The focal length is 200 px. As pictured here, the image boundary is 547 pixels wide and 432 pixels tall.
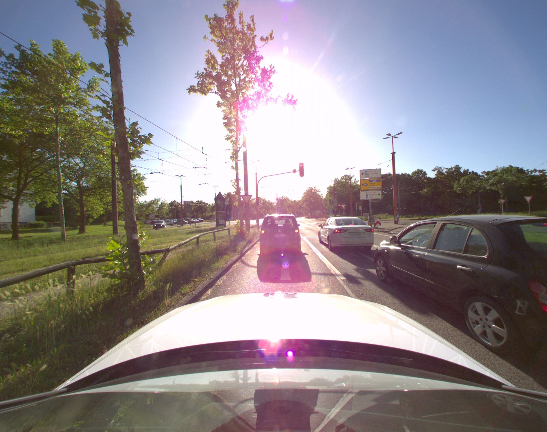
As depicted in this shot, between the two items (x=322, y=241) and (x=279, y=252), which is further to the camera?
(x=322, y=241)

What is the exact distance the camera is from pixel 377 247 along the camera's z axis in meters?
4.94

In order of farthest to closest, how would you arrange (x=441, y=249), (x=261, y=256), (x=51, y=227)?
(x=51, y=227), (x=261, y=256), (x=441, y=249)

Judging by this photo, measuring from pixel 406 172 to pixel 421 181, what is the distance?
9866 mm

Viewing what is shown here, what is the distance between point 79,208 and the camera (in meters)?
31.4

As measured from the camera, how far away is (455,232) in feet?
10.4

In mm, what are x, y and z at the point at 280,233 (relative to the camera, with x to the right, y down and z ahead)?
(124, 730, 8139)

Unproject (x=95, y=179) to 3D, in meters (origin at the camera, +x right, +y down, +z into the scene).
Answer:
(-22.23, -4.28, 25.07)

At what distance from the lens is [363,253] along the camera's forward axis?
799 centimetres

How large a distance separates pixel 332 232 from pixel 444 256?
223 inches

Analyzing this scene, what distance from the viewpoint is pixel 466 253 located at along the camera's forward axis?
2965 millimetres

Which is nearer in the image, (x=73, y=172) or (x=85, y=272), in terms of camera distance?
(x=85, y=272)

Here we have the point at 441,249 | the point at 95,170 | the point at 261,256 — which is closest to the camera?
the point at 441,249

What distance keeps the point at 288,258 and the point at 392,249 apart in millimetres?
3830

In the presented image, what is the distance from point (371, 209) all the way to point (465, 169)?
2748 cm

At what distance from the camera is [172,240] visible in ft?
43.6

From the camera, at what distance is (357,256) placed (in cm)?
746

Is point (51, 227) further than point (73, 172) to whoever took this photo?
Yes

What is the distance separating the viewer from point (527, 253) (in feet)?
7.10

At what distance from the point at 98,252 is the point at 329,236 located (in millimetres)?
10017

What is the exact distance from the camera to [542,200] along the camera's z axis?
50636 millimetres

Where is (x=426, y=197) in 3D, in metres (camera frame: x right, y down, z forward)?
(46.37, -5.37, 63.80)

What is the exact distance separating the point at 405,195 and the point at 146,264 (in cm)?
7722
